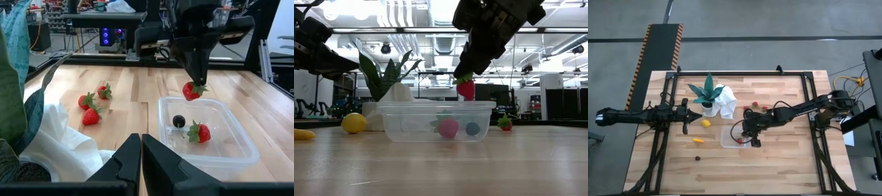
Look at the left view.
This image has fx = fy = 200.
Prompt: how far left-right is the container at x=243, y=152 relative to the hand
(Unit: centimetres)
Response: 16.5 cm to the right.

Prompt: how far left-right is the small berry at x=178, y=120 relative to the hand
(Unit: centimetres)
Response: 10.0 cm to the right.

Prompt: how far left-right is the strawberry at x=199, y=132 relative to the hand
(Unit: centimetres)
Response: 12.6 cm to the right.

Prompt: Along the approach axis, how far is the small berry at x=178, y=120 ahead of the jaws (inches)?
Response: Approximately 10.3 in.

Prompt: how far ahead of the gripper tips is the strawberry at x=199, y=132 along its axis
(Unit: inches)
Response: Approximately 8.6 in.

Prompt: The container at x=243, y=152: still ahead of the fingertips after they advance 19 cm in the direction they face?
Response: No.

